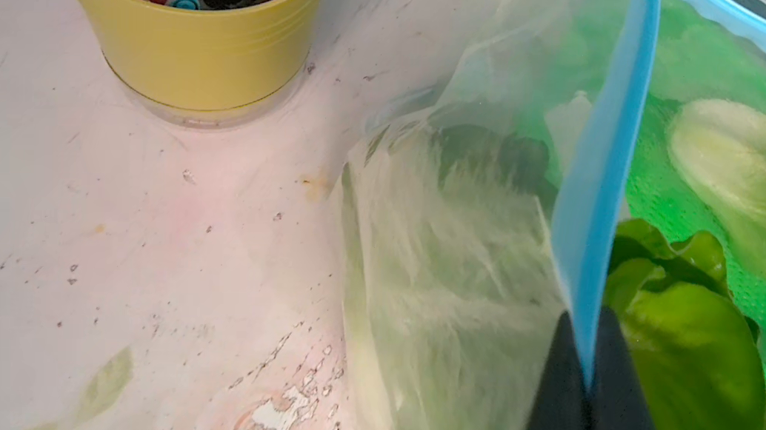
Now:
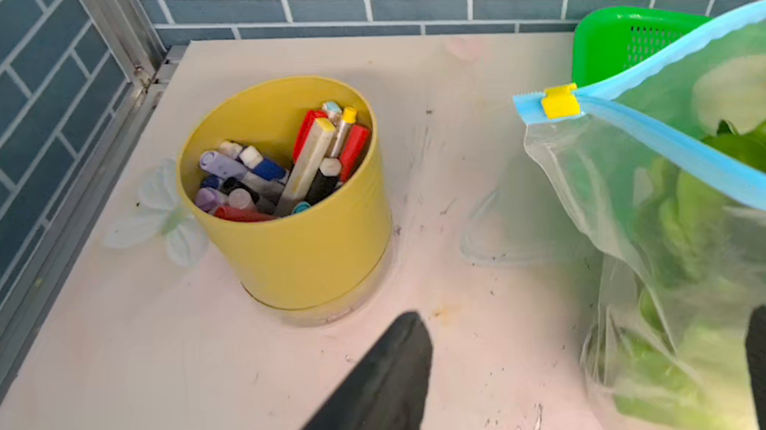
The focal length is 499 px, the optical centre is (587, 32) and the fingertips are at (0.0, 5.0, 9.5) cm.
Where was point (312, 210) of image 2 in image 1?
[203, 15]
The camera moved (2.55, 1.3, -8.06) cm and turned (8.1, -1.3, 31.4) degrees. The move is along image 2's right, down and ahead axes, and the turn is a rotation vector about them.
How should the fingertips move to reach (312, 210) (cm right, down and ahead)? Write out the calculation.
In image 1: (203, 15)
Lens distortion: small, but non-square pixels can throw off triangulation
Estimated depth ≈ 30.0 cm
Right of the camera ≈ -16.5 cm
Down from the camera ≈ 10.0 cm
From the fingertips = (right, down, depth) - fingertips = (-16.5, 10.0, 30.0) - (0.0, 5.0, 9.5) = (-16.5, 5.0, 20.5) cm
Would the fingertips close on that exact spot? no
